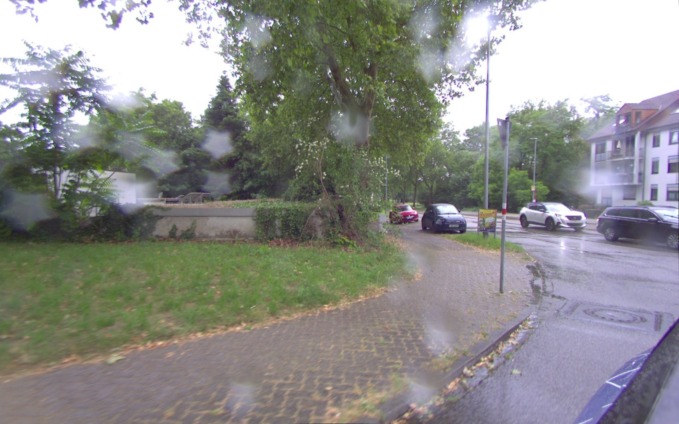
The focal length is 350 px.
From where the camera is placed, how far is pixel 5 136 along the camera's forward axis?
7.93 metres

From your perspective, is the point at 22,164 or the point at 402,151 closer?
the point at 22,164

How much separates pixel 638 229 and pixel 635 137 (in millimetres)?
34456

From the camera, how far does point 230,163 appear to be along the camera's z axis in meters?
38.0

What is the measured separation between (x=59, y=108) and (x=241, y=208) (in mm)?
5261

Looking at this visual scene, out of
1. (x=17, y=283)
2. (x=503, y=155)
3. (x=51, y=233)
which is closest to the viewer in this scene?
(x=17, y=283)

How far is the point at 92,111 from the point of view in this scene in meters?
9.89

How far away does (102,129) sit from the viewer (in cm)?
1062

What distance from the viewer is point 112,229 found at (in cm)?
951

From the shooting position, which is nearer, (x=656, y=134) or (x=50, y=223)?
(x=50, y=223)

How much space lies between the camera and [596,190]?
164ft

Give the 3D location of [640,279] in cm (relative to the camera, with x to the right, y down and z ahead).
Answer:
(638, 144, 733)

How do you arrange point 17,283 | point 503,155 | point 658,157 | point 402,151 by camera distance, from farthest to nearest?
point 503,155 > point 658,157 > point 402,151 > point 17,283

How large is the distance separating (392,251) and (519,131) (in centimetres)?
4878

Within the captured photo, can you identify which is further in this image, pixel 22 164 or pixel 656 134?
pixel 656 134

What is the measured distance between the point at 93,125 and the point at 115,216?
299 cm

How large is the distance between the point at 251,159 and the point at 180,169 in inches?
363

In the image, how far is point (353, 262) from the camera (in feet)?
24.6

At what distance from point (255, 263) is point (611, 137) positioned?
4931cm

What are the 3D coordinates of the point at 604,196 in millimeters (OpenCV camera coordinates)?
(33567, -1360, 43790)

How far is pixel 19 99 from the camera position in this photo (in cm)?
915

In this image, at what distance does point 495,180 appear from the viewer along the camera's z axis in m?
51.0

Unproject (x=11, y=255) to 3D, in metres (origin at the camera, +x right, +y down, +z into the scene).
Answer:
(-5.75, 0.82, 6.23)
